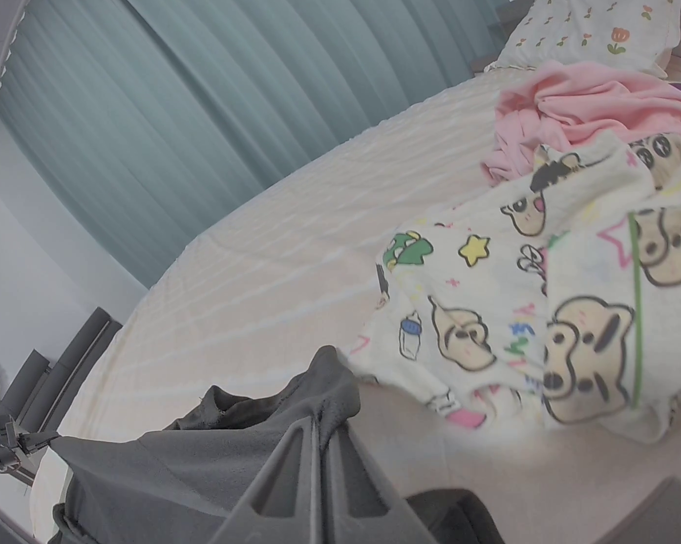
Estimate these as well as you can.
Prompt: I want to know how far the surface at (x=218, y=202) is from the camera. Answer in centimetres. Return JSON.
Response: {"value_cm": 153.4}

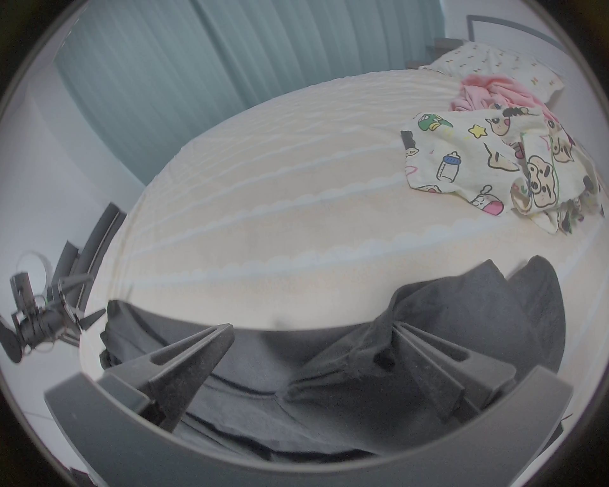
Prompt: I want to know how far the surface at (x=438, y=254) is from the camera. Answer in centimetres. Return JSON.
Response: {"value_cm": 10.8}

